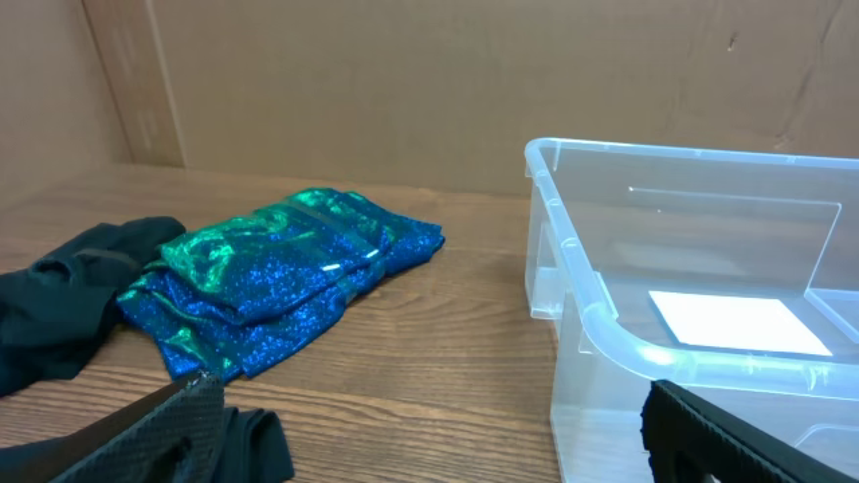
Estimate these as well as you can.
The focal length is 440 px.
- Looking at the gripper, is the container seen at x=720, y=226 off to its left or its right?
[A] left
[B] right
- B
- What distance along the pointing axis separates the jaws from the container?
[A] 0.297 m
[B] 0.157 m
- A
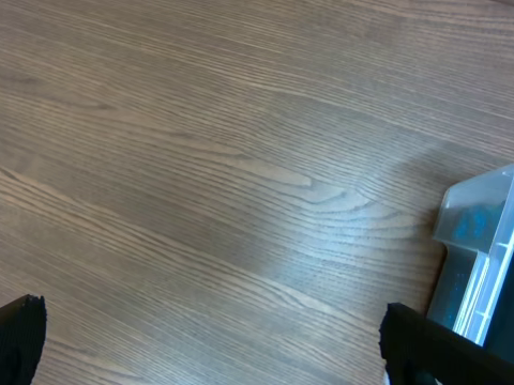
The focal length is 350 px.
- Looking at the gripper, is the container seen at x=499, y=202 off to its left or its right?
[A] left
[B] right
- B
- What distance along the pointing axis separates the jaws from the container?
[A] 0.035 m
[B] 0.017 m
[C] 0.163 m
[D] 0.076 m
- C
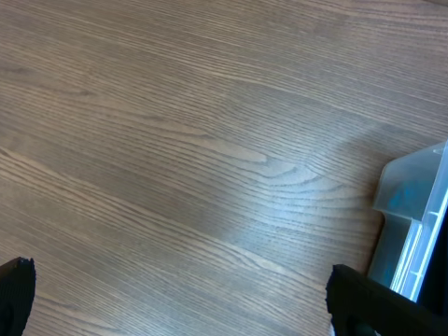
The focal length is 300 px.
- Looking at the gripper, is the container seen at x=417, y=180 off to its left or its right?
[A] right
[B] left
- A
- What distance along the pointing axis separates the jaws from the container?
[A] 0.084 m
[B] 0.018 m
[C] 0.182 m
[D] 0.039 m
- C
